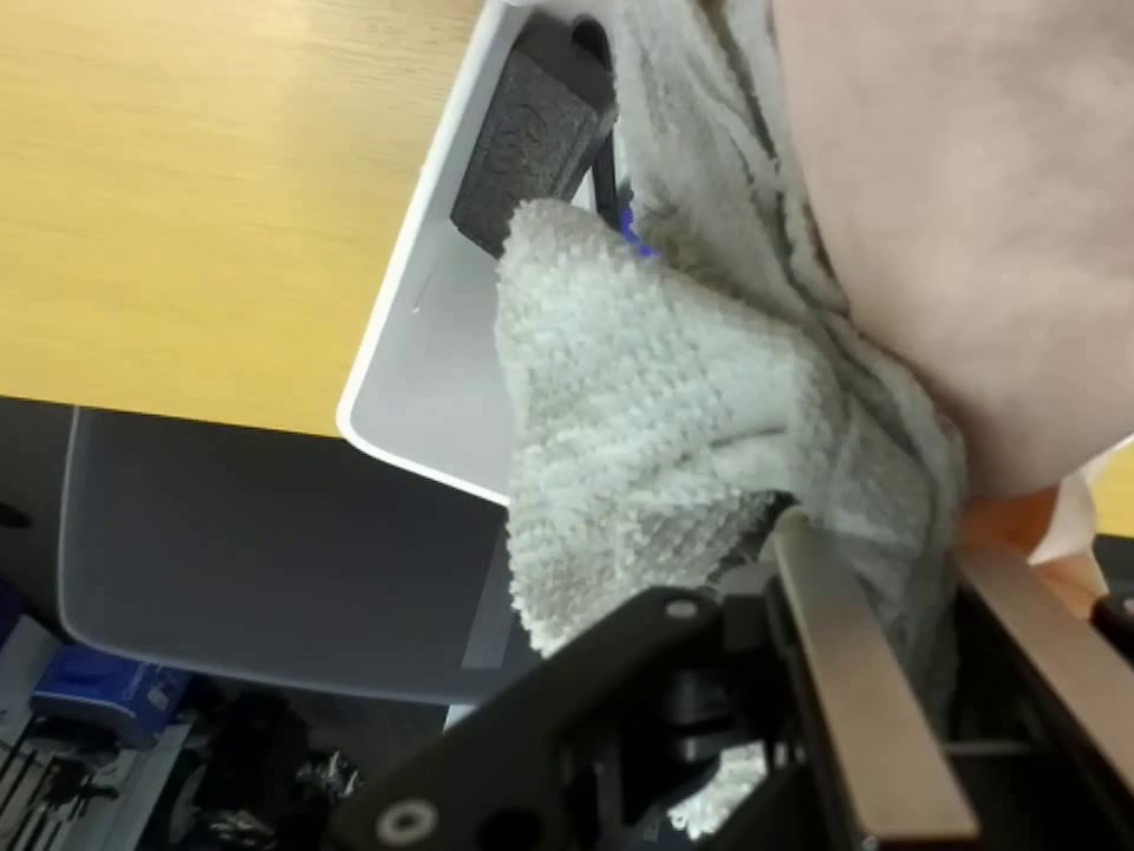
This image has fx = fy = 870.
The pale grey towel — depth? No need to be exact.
Estimated at 14 centimetres.
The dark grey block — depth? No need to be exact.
Estimated at 41 centimetres.
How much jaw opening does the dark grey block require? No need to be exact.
Close to 5 centimetres.
